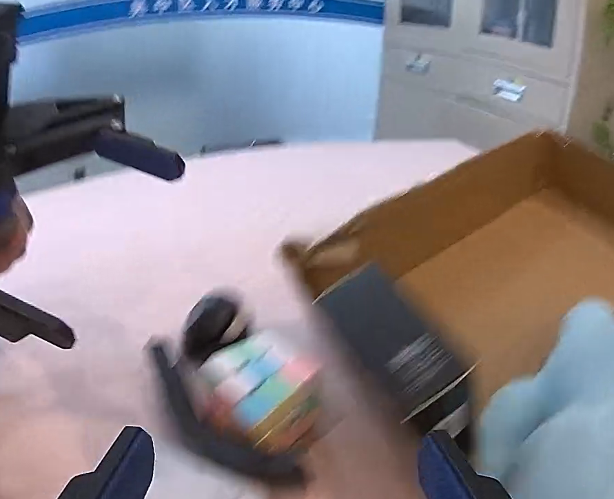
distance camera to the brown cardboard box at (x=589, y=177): 38.5 centimeters
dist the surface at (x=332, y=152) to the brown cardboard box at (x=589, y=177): 62.4 centimeters
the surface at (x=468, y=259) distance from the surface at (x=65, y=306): 43.0 centimeters
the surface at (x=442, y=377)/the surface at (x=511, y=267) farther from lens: the surface at (x=511, y=267)
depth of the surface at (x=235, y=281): 47.4 centimeters
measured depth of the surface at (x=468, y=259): 40.6 centimeters
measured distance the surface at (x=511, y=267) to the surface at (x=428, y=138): 116.9 centimeters
